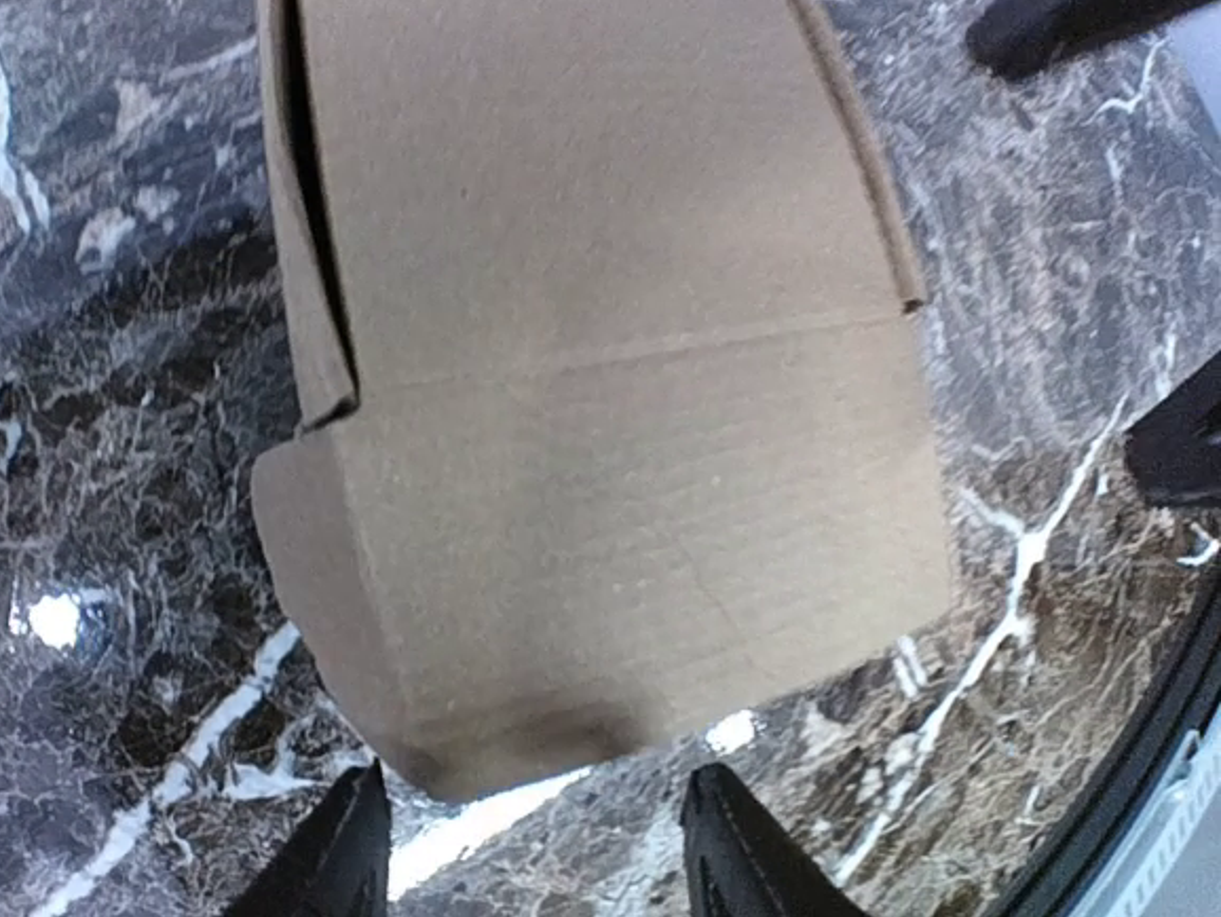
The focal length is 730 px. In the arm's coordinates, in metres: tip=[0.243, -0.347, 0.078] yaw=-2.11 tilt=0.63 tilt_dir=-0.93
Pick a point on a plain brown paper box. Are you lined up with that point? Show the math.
Plain brown paper box: pixel (603, 493)
Going straight down, the gripper lands at: (531, 785)
Gap right in the image ≈ 0.011 m
Gap up in the image ≈ 0.045 m
Image right, in the arm's axes = (cos(yaw), sin(yaw)) = (cos(-2.11), sin(-2.11)) = (-0.513, -0.858)
Image up, in the arm's axes = (-sin(yaw), cos(yaw)) = (0.858, -0.513)
Move = gap right · image right + gap up · image up = 0.011 · (-0.513, -0.858) + 0.045 · (0.858, -0.513) = (0.033, -0.033) m
Goal = tip + move = (0.243, -0.347) + (0.033, -0.033) = (0.276, -0.380) m
Distance to move = √(0.033² + (-0.033)²) = 0.047 m
Lined up (within 0.02 m)? 0.047 ≥ 0.02, so no
